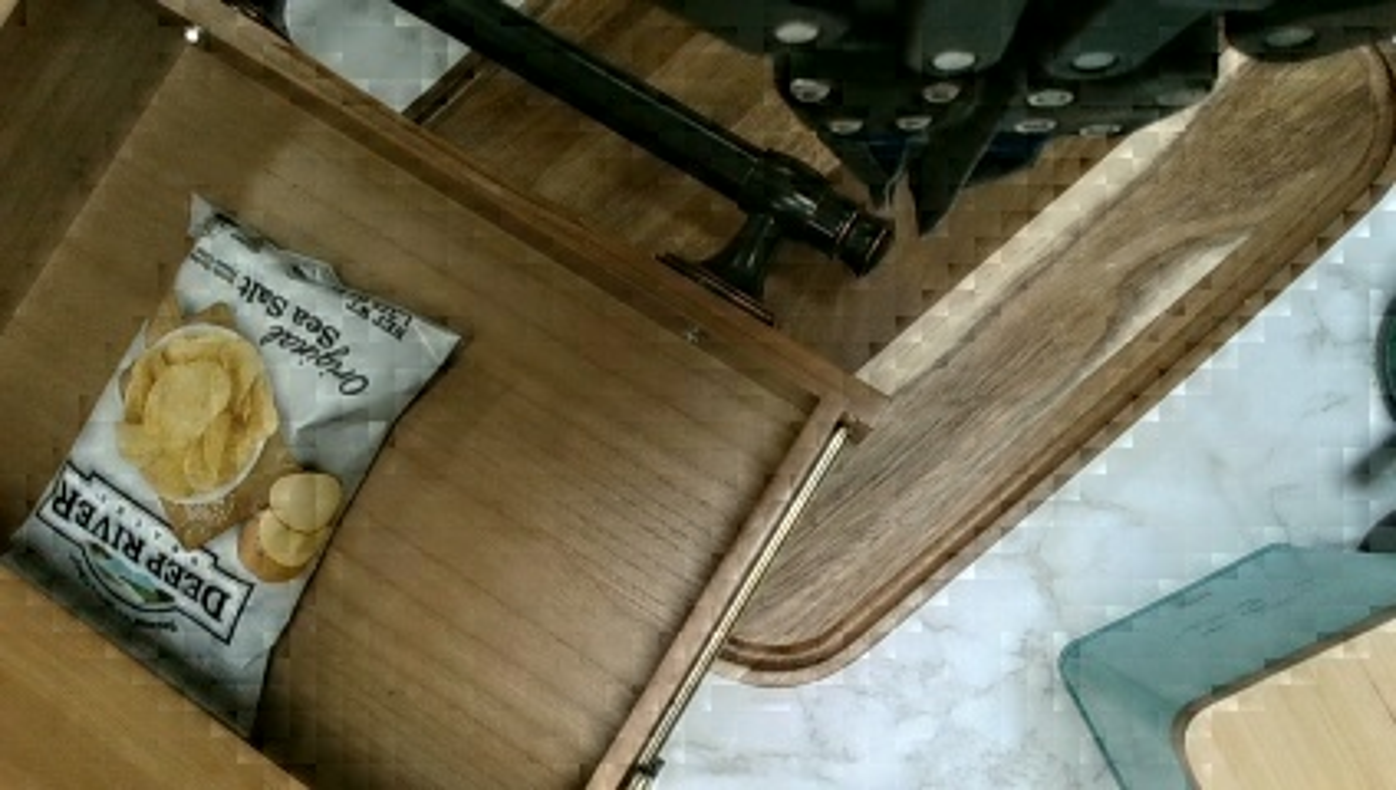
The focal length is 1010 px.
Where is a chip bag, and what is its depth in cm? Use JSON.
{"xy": [172, 538], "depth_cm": 40.3}
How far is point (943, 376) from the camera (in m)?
0.434
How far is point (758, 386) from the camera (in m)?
0.421
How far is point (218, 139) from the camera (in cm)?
44.7
